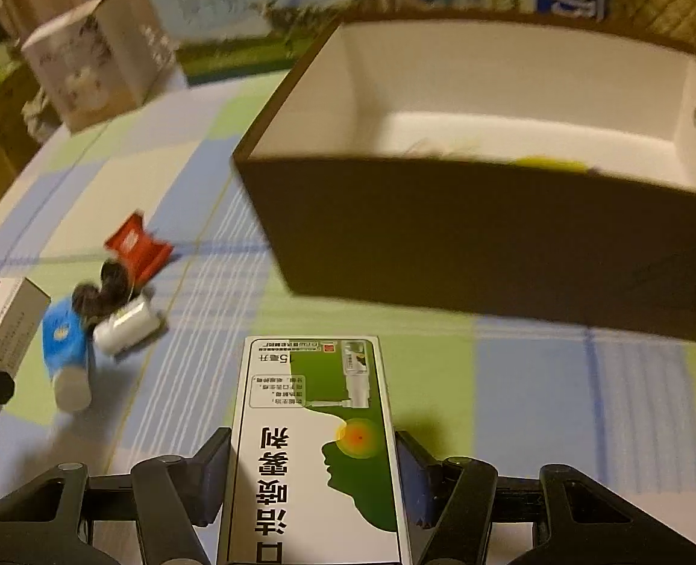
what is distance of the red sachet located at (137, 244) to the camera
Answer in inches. 13.9 inches
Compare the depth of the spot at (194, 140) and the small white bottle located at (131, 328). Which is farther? the spot at (194, 140)
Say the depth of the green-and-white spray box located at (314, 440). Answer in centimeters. 12.1 centimeters
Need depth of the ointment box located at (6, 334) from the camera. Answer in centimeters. 20.6 centimeters
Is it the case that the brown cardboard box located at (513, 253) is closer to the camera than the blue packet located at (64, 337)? yes
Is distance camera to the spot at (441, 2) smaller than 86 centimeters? yes
